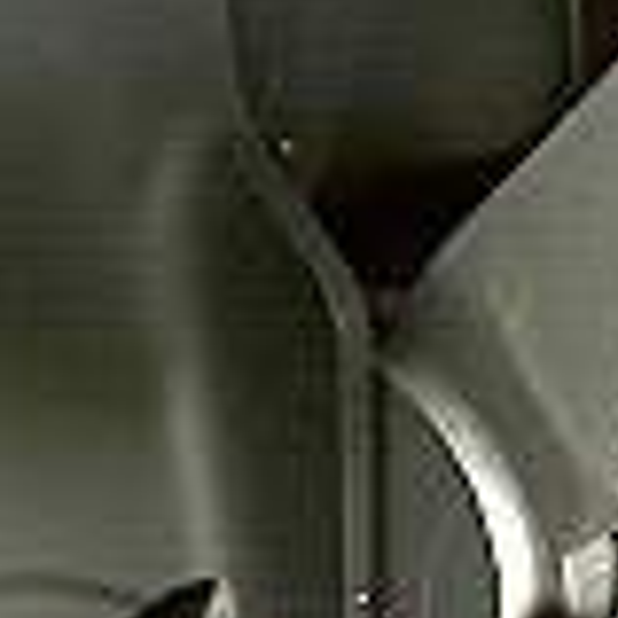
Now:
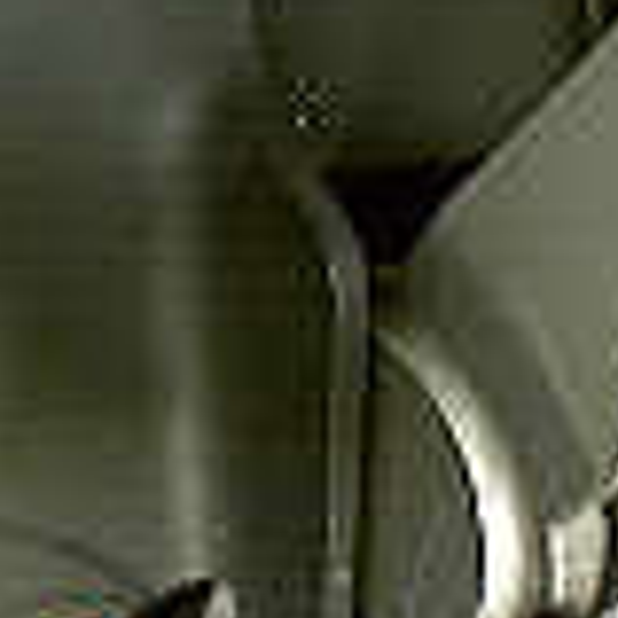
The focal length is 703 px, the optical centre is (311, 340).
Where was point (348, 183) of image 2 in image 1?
[340, 199]
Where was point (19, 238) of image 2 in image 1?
[17, 300]
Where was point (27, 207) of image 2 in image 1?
[22, 268]
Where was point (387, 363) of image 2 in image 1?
[392, 399]
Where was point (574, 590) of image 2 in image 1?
[588, 605]
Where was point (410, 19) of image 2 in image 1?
[393, 26]
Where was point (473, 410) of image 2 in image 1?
[480, 442]
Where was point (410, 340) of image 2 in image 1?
[411, 371]
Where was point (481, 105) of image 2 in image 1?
[467, 106]
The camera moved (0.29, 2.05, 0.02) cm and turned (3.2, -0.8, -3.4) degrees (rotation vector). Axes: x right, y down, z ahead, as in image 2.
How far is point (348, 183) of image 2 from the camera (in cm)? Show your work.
Match in image 1: (340, 199)
Lens distortion: small
With the camera's turn undone = (340, 199) rotated by (-3.2, 0.8, 3.4) degrees = (357, 242)
Shift in y = 242 − 183 = 59 px
Pixels from centre = 242 − 340 = -98 px
Depth = (focal length × move down − pixels from centre × move ahead) ÷ shift = (703 × 2.05 − (-98) × 0.02) ÷ 59 = (1441.15 − (-1.96)) ÷ 59 = 1443.11 ÷ 59 = 24.5 cm
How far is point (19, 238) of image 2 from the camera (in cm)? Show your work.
Match in image 1: (17, 300)
Lens distortion: small
With the camera's turn undone = (17, 300) rotated by (-3.2, 0.8, 3.4) degrees = (31, 322)
Shift in y = 322 − 238 = 84 px
Pixels from centre = 322 − 340 = -18 px
Depth = (focal length × move down − pixels from centre × move ahead) ÷ shift = (703 × 2.05 − (-18) × 0.02) ÷ 84 = (1441.15 − (-0.36)) ÷ 84 = 1441.51 ÷ 84 = 17.2 cm
